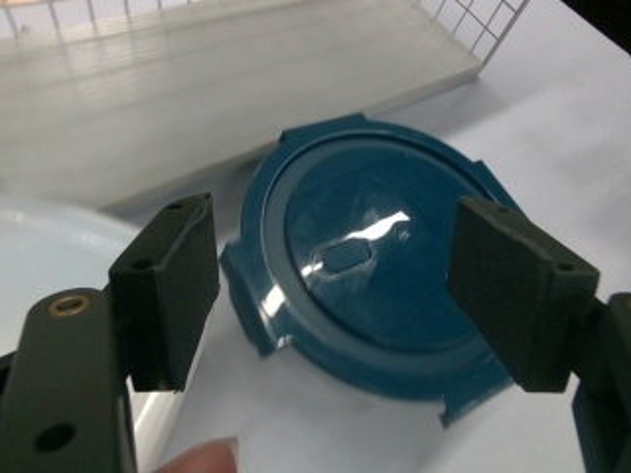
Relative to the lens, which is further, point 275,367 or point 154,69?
point 154,69

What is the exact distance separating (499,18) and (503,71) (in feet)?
0.29

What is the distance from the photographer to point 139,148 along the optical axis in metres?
0.26

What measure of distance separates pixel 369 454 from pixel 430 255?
105 millimetres

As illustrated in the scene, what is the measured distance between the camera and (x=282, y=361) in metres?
0.23

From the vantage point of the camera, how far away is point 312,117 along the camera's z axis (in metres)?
0.30

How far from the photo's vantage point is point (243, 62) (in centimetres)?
31.9

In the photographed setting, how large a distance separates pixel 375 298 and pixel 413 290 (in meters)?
0.02

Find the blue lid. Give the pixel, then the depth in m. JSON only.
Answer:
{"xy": [371, 263], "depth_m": 0.189}

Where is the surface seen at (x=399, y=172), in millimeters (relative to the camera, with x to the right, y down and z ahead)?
(43, -33, 222)

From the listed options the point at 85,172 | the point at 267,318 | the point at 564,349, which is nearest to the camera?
the point at 564,349

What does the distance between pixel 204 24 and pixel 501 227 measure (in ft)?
1.04

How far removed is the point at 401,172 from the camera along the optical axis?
222 millimetres

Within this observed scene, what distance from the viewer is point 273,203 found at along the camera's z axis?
194 mm

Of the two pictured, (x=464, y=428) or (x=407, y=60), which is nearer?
(x=464, y=428)

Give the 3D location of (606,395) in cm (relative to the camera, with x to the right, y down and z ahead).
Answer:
(4.8, 2.6, 7.0)

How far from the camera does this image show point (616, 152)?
1.288 ft

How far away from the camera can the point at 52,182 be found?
0.767 feet
